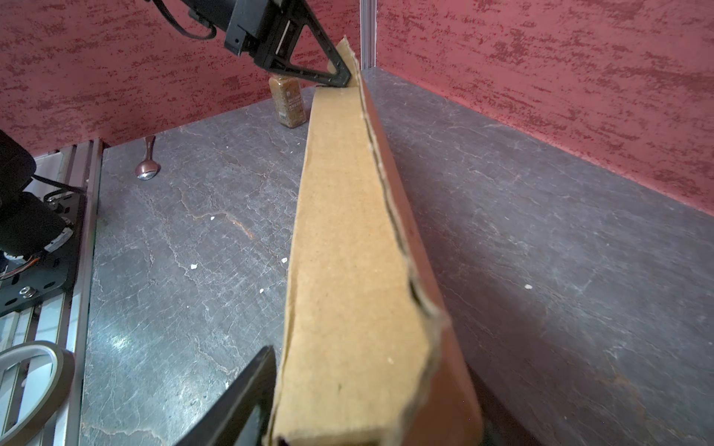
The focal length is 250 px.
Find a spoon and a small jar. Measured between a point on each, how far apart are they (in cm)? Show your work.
Spoon: at (147, 169), depth ~ 45.4 cm
Small jar: at (283, 84), depth ~ 48.3 cm
Difference in the image plane ~ 28.8 cm
Depth difference = 48.3 - 45.4 = 2.9 cm
Distance = sqrt(difference in the image plane**2 + depth difference**2) = sqrt(28.8**2 + 2.9**2) = 28.9 cm
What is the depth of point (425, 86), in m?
0.676
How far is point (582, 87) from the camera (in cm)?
40.6
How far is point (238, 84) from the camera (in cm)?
65.3
